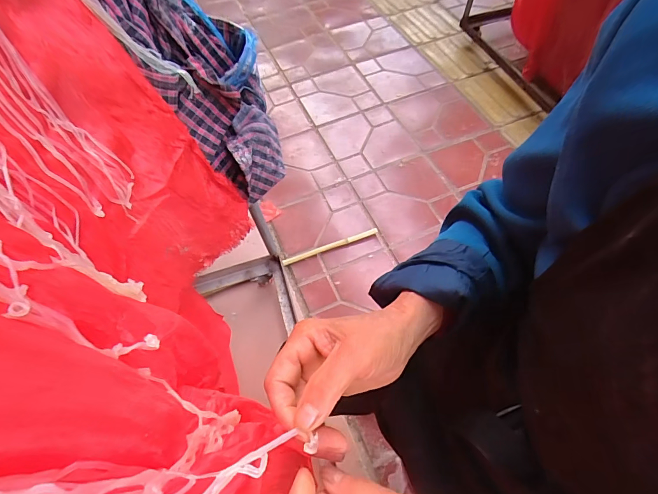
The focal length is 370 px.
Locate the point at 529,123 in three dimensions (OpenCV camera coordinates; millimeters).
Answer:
(807, -497, 1470)

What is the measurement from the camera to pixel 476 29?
1.893 meters

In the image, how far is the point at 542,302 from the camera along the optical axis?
9.99 inches

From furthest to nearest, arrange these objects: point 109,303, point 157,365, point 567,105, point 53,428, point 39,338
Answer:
1. point 567,105
2. point 157,365
3. point 109,303
4. point 39,338
5. point 53,428

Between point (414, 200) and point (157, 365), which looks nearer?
point (157, 365)

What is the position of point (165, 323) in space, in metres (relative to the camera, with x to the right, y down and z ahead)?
(-0.123, 0.057, 0.276)

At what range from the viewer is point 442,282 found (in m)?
0.298

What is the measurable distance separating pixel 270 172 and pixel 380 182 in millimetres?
833

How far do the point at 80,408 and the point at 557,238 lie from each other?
266 mm

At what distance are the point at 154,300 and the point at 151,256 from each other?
0.173 feet

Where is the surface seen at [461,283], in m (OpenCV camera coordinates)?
(0.107, 0.030, 0.296)

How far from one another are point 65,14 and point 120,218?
0.168 meters

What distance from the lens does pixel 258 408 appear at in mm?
314

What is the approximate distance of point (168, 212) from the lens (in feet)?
1.317

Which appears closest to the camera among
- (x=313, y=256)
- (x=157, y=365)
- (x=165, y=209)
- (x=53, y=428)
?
(x=53, y=428)

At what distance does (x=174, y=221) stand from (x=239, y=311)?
699 millimetres

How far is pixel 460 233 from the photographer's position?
1.174ft

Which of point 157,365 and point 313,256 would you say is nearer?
point 157,365

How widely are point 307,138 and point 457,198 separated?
2.045 ft

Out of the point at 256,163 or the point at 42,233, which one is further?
the point at 256,163

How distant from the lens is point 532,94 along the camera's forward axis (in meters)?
1.480

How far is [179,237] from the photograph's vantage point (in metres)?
0.422

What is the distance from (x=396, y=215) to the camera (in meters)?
1.220
